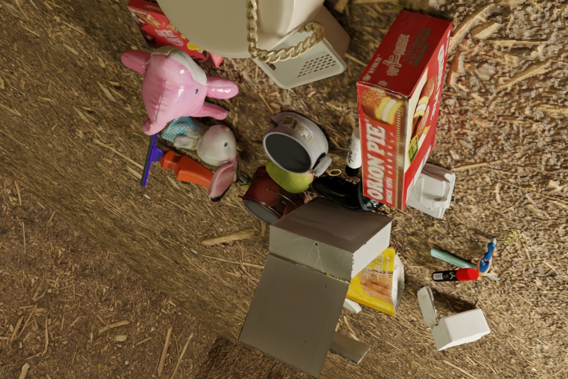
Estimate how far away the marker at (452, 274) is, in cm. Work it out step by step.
Edges: (431, 275), (478, 274)
Actual size across the view: about 8.8 cm
Size in the image = sqrt((478 - 431)^2 + (275 - 274)^2) = 47 px
Focal length: about 570 px
Distance from the camera = focal length * actual size / size in the image = 570 * 8.8 / 47 = 106.7 cm
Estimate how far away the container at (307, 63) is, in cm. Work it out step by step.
Edges: (274, 82), (344, 29)
Actual size across the view: about 10.8 cm
Size in the image = sqrt((344 - 274)^2 + (82 - 29)^2) = 88 px
Distance from the camera = focal length * actual size / size in the image = 570 * 10.8 / 88 = 70.0 cm
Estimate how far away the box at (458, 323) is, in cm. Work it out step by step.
Edges: (426, 286), (451, 347)
Actual size across the view: about 14.0 cm
Size in the image = sqrt((451 - 426)^2 + (347 - 286)^2) = 66 px
Distance from the camera = focal length * actual size / size in the image = 570 * 14.0 / 66 = 120.9 cm
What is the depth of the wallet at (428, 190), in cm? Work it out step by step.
Edges: (442, 167), (423, 212)
Actual size across the view: about 7.4 cm
Size in the image = sqrt((442 - 423)^2 + (212 - 167)^2) = 49 px
Distance from the camera = focal length * actual size / size in the image = 570 * 7.4 / 49 = 86.1 cm
